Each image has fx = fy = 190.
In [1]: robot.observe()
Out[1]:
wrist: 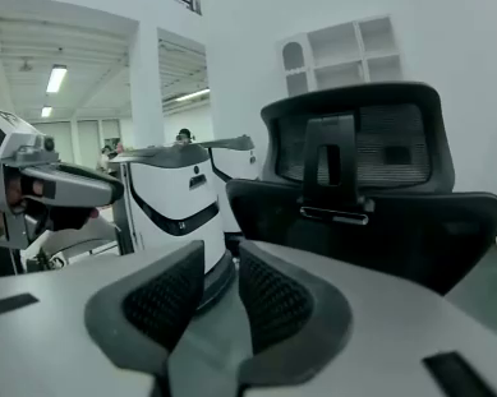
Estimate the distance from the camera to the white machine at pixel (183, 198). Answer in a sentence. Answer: The camera is separated from the white machine at pixel (183, 198) by 106.2 centimetres.
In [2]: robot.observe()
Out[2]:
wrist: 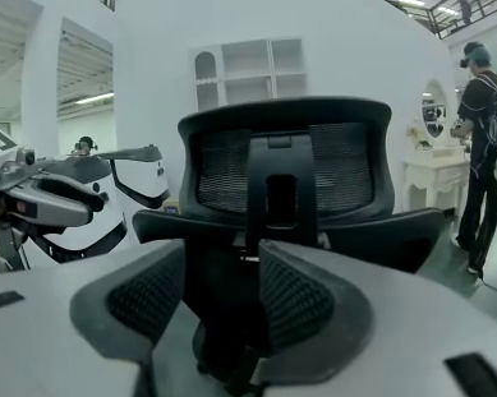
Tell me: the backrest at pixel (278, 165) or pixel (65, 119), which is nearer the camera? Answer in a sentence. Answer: Measured from the camera, the closer of the backrest at pixel (278, 165) and pixel (65, 119) is the backrest at pixel (278, 165).
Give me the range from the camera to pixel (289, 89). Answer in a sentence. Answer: Pixel (289, 89) has a depth from the camera of 151.2 centimetres.
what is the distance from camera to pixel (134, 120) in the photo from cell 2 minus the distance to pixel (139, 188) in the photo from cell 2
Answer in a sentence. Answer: Seen from the camera, pixel (134, 120) in the photo from cell 2 lies further off than pixel (139, 188) in the photo from cell 2 by about 33.3 centimetres.
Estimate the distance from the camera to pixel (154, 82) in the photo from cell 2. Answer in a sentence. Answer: Pixel (154, 82) in the photo from cell 2 has a depth from the camera of 152.8 centimetres.
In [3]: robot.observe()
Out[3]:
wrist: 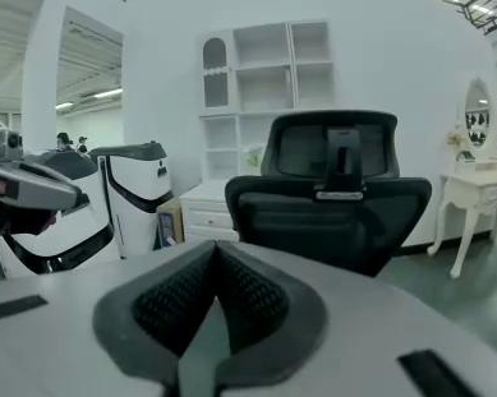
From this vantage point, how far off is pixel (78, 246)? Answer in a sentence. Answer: Looking through the camera, pixel (78, 246) is about 70.9 centimetres away.
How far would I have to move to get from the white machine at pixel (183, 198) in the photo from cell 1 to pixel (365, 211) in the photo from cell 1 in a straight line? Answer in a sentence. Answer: The straight-line distance between the white machine at pixel (183, 198) in the photo from cell 1 and pixel (365, 211) in the photo from cell 1 is 97.4 centimetres.
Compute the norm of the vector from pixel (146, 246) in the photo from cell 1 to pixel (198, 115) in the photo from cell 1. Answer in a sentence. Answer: A string stretched from pixel (146, 246) in the photo from cell 1 to pixel (198, 115) in the photo from cell 1 would measure 458.1 centimetres.
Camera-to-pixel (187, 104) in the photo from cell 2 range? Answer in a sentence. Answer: From where the picture was taken, pixel (187, 104) in the photo from cell 2 is about 157.0 centimetres away.
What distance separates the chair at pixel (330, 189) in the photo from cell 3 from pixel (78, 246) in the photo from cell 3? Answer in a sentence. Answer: The distance from the chair at pixel (330, 189) in the photo from cell 3 to pixel (78, 246) in the photo from cell 3 is 102.1 centimetres.
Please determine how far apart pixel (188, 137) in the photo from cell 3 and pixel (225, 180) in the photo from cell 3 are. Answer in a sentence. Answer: distance from pixel (188, 137) in the photo from cell 3 to pixel (225, 180) in the photo from cell 3 is roughly 50.8 centimetres
